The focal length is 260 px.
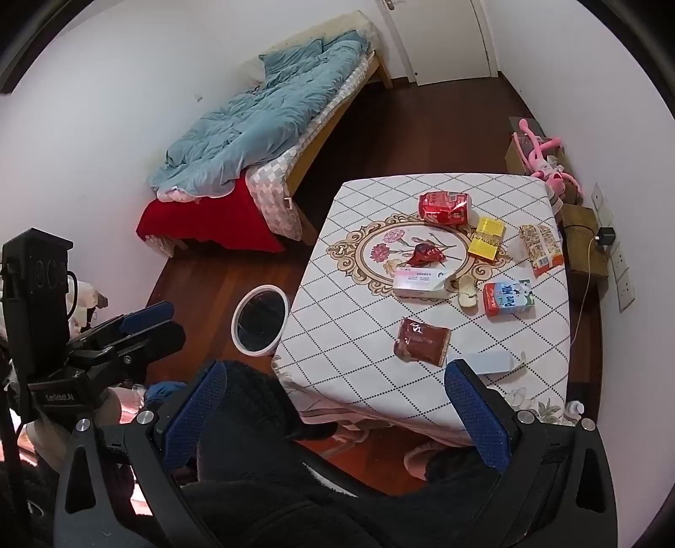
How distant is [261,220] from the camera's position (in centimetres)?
108.0

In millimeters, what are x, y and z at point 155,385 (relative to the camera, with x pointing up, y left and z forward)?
(-478, 881, 980)

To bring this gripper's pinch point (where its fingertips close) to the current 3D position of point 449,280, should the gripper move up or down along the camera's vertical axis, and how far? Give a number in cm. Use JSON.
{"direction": "up", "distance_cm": 4.8}

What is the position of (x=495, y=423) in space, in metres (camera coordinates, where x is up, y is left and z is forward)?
(-0.042, -0.049, 0.060)

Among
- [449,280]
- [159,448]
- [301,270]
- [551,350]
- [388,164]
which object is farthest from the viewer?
[388,164]

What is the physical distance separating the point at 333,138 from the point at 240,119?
0.74m

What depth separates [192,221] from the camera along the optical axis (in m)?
1.30

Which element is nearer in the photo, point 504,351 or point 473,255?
point 504,351

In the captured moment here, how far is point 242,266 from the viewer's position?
1.46 meters

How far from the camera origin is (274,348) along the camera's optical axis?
0.77m

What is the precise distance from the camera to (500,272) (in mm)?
416

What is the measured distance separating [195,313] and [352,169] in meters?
1.32

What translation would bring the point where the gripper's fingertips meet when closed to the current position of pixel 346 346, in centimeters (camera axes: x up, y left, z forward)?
(-7.5, -1.9, 35.2)

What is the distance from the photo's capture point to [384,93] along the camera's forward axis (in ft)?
6.46

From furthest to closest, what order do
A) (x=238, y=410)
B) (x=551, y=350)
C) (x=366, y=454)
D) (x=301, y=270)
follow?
1. (x=301, y=270)
2. (x=366, y=454)
3. (x=238, y=410)
4. (x=551, y=350)

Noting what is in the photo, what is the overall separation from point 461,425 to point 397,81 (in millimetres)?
2847

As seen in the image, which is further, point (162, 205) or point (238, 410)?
point (162, 205)

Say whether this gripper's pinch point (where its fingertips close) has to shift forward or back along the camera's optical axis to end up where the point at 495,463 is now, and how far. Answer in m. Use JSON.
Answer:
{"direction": "back", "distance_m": 0.074}

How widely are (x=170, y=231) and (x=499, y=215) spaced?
1870 millimetres

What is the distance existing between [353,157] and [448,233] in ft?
4.21

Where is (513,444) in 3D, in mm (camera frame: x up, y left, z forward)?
(-45, -51, 51)

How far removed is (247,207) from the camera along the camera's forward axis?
103.6cm

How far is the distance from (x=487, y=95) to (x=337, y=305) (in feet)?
7.13

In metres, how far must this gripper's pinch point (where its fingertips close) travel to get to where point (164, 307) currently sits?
0.18

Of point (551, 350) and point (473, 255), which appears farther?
point (473, 255)

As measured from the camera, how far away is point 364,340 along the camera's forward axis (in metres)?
0.47

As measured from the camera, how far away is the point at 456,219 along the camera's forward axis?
0.47m
